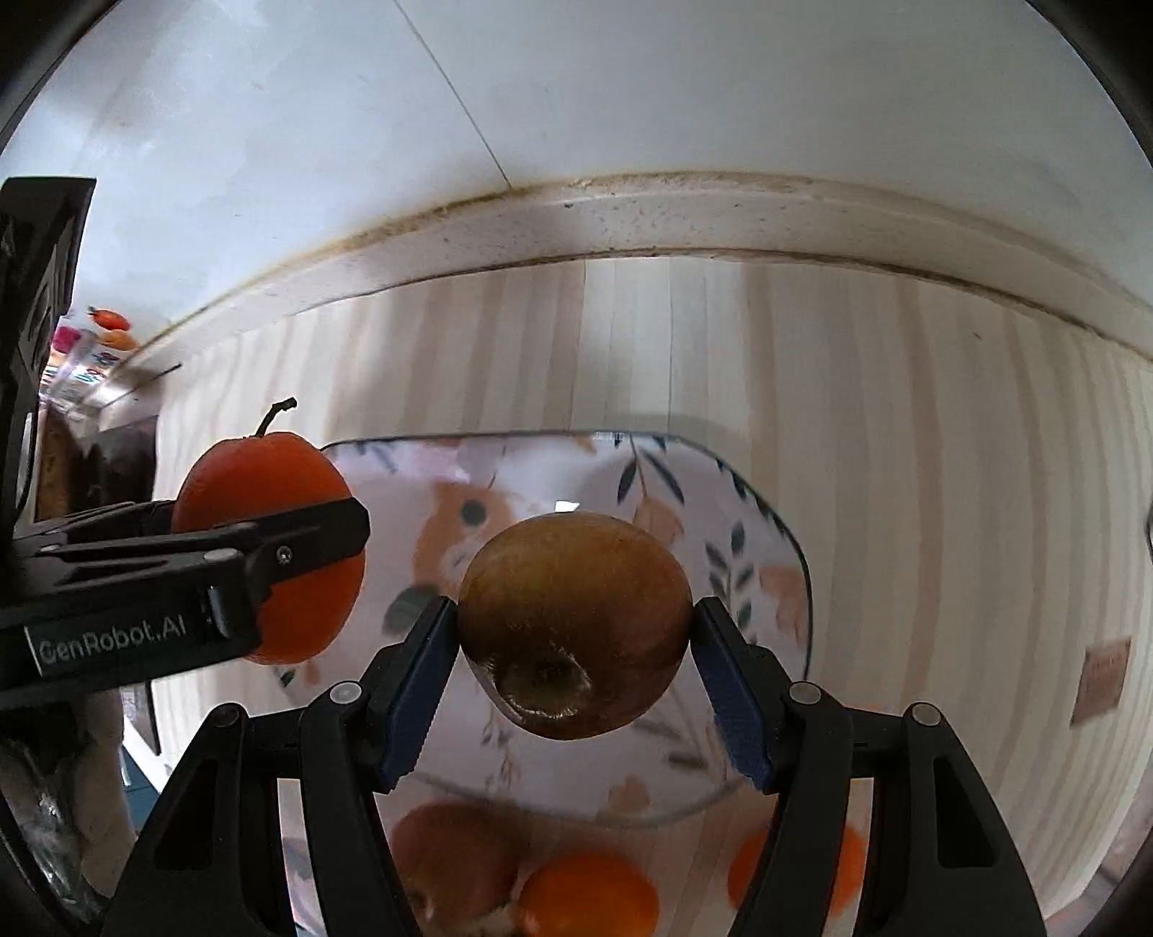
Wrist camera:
Turn the picture a quarter turn counterclockwise: would the brownish-green apple at x=574, y=619 be above or below the orange at x=287, y=469?
Answer: above
Ranked by vertical place in the image, with rank 1 nearest the top edge, which of the orange at x=287, y=469 or the reddish apple at x=453, y=858 has the higher-numbered rank?
Answer: the reddish apple
After a left-right flip of the image, is the brownish-green apple at x=574, y=619 to the right or left of the orange at x=287, y=469?
Answer: left
